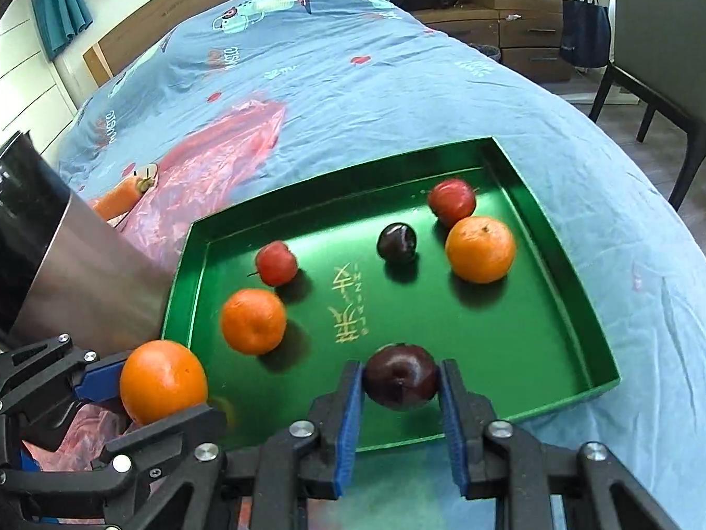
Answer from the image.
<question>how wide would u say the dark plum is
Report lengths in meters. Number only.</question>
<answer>0.026</answer>
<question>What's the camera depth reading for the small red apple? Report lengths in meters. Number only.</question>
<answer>0.219</answer>
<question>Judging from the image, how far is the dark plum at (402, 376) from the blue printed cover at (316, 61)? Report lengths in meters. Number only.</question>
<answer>0.704</answer>
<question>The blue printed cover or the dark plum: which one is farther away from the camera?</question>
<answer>blue printed cover</answer>
